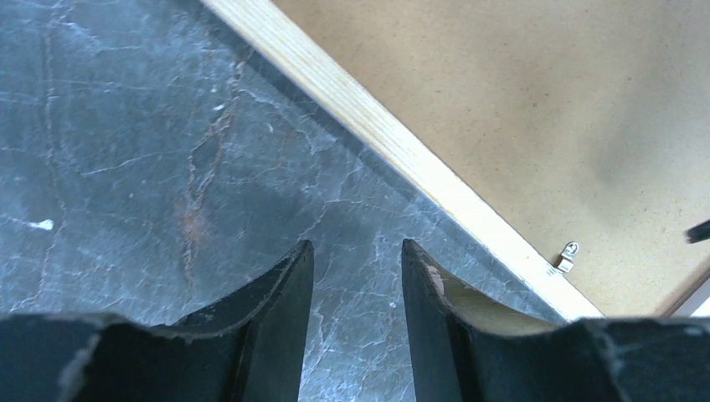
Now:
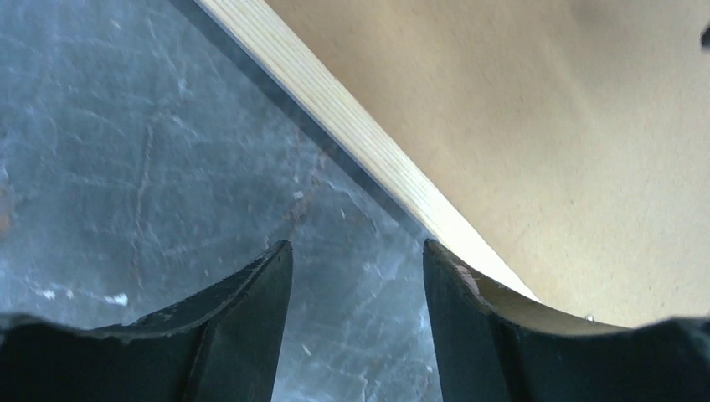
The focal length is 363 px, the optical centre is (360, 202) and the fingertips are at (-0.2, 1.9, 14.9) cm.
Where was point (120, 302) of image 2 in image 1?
[46, 227]
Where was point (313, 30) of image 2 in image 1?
out of view
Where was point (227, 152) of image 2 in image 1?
[133, 60]
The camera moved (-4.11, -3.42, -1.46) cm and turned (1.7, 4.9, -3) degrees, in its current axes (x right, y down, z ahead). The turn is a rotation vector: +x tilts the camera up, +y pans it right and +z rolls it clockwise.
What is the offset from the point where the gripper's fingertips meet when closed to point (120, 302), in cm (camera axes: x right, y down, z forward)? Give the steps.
In image 1: (46, 227)
Lens distortion: small
Without the rotation = (46, 227) rotated by (-1.7, -4.9, 3) degrees = (-15, 222)
Parallax in x = -15 - 120 = -135 px
Pixels from centre = -15 - 360 = -375 px
Depth = (focal length * move right - pixels from centre * move ahead) / parallax = (363 * (-4.11) - (-375) * (-1.46)) / (-135) = (-1491.93 - 547.5) / (-135) = -2039.43 / (-135) = 15.1 cm
Right of the camera = (x - centre x) * depth / focal length = (120 - 360) * 15.1 / 363 = -10.0 cm
Down from the camera = (y - centre y) * depth / focal length = (302 - 202) * 15.1 / 363 = 4.2 cm
Offset = (right, down, depth) - fingertips = (-10.0, 4.2, 15.1) - (-0.2, 1.9, 14.9) = (-9.8, 2.3, 0.2) cm
Is that point where the fingertips would close? no
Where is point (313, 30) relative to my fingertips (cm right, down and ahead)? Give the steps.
In image 1: out of view, so can't triangulate
Estimated depth: about 13.1 cm
Right of the camera = (x - centre x) * depth / focal length = (313 - 360) * 13.1 / 363 = -1.7 cm
Down from the camera = (y - centre y) * depth / focal length = (30 - 202) * 13.1 / 363 = -6.2 cm
Offset = (right, down, depth) - fingertips = (-1.7, -6.2, 13.1) - (-0.2, 1.9, 14.9) = (-1.5, -8.1, -1.8) cm
Is that point where the fingertips would close? no
